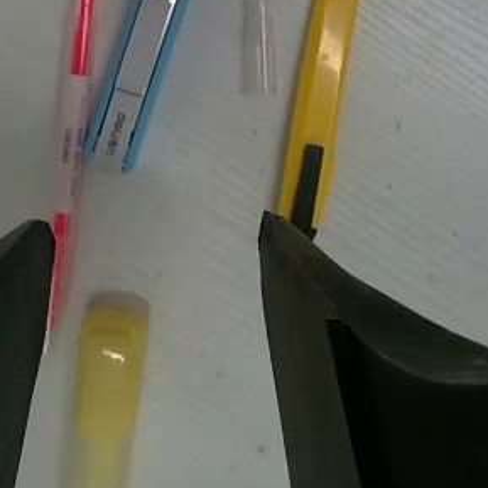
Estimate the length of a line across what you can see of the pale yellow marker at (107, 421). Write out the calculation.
Physical span ~ 2.3 cm
Endpoints: (72, 417), (134, 424)
Apparent span = sqrt((134 - 72)**2 + (424 - 417)**2) = 62 px
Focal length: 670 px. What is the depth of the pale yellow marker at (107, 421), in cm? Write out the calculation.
Depth = focal length * physical span / apparent span = 670 * 2.3 / 62 = 24.9 cm
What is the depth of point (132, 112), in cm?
22.3
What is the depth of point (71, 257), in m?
0.240
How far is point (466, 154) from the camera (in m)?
0.231
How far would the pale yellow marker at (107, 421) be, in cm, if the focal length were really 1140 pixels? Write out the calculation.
Depth = focal length * physical span / apparent span = 1140 * 2.3 / 62 = 42.3 cm
